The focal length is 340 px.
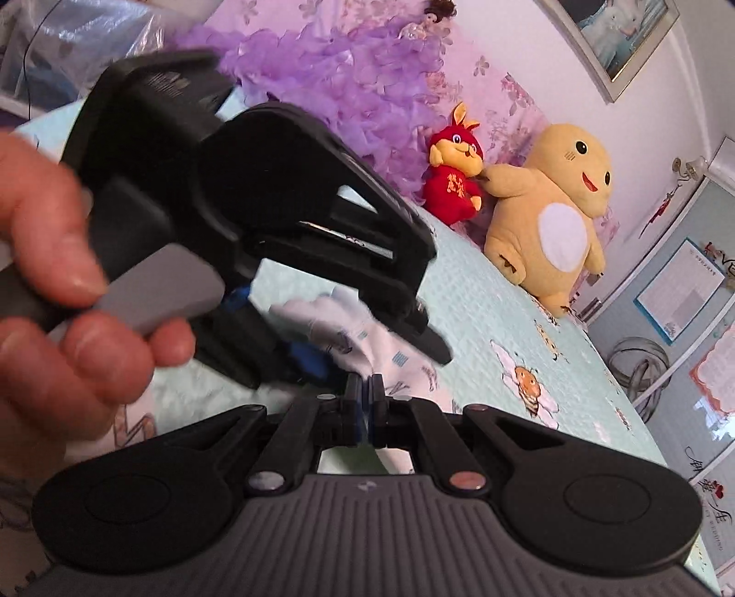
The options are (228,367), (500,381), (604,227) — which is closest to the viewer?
(228,367)

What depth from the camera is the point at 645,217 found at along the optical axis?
1.54 meters

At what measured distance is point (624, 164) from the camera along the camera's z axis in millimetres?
1265

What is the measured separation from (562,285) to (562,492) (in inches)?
42.68

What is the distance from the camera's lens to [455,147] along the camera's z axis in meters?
0.80

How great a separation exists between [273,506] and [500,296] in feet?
2.21

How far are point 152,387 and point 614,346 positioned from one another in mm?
2380

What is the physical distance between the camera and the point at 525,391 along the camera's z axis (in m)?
0.39

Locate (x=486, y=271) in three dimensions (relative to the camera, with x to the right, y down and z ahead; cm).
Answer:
(26.8, -6.9, 75.4)

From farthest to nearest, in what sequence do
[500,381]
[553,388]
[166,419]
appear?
[553,388], [500,381], [166,419]

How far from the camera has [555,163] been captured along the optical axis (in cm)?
86.3

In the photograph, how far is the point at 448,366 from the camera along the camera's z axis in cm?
31.2

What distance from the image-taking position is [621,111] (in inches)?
42.29

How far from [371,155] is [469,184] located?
35.8 centimetres

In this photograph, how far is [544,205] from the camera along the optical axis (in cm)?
88.1

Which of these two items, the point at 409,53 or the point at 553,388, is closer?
the point at 553,388

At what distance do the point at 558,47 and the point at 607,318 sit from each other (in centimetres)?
171.4

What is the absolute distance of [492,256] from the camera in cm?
91.2

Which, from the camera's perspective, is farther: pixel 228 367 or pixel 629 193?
pixel 629 193

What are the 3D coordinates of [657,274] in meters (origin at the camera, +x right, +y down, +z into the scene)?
(1.878, -0.177, 1.639)

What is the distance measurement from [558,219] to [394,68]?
626 millimetres

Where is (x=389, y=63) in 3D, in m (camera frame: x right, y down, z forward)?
(0.048, -0.578, 0.684)

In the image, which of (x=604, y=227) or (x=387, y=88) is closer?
(x=387, y=88)
